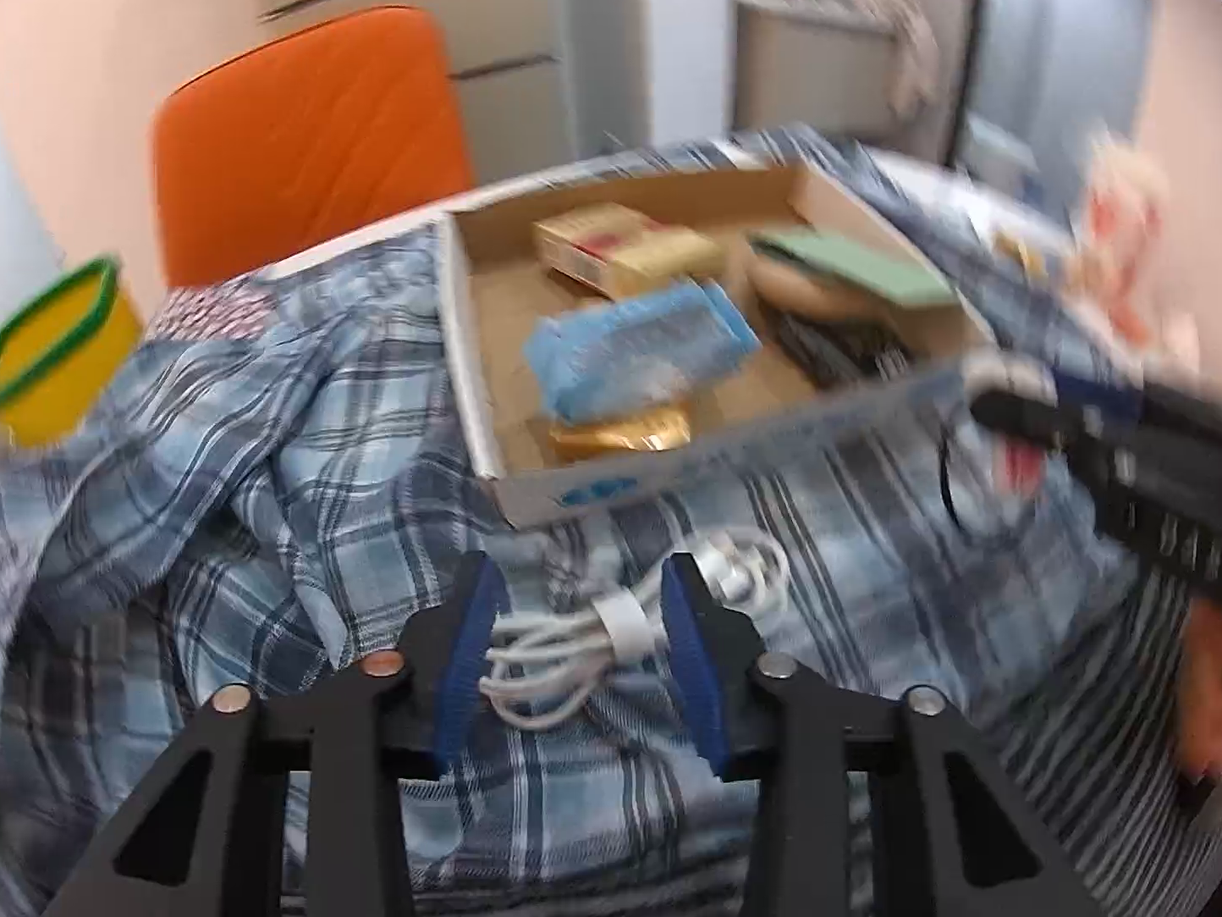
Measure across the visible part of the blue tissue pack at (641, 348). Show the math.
True span ≈ 4.1 cm
Endpoints: (629, 300), (656, 405)
Span in pixels = √((656 − 629)² + (405 − 300)²) = 108 px
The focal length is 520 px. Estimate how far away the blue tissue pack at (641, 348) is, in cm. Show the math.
Depth = focal length × true span ÷ span in pixels = 520 × 4.1 ÷ 108 = 19.7 cm
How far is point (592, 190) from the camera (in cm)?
28.1
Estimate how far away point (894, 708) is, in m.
0.062
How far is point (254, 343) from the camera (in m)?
0.278
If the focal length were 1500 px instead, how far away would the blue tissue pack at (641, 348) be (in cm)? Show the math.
Depth = focal length × true span ÷ span in pixels = 1500 × 4.1 ÷ 108 = 56.9 cm
